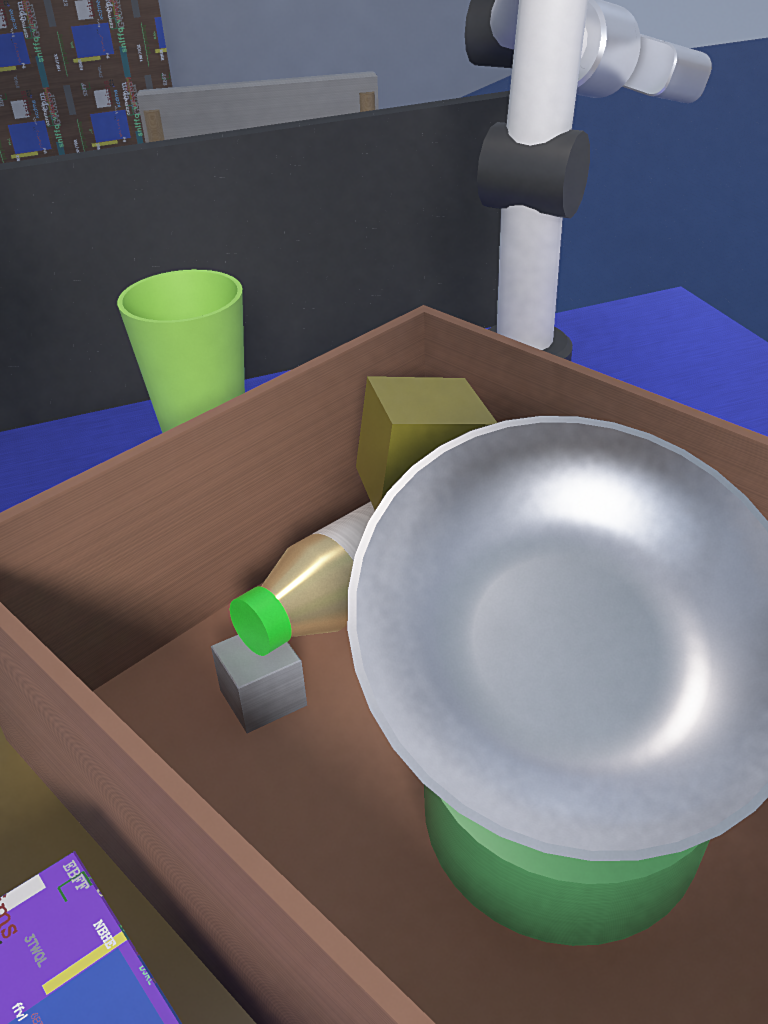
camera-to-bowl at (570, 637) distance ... 0.358 m
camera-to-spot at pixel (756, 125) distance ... 4.181 m
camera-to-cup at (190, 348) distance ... 0.584 m
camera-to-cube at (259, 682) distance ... 0.439 m
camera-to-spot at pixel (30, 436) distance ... 0.681 m
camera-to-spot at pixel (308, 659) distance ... 0.491 m
